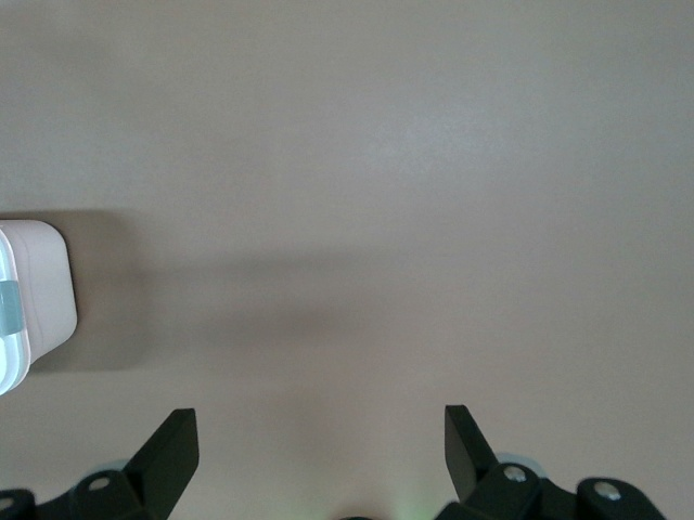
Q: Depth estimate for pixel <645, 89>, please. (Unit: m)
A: 0.570
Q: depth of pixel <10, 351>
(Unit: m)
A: 0.510
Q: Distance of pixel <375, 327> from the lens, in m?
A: 0.645
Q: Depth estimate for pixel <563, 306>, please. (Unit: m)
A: 0.626
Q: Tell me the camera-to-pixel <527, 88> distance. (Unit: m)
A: 0.577
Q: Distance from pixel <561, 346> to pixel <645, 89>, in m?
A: 0.381
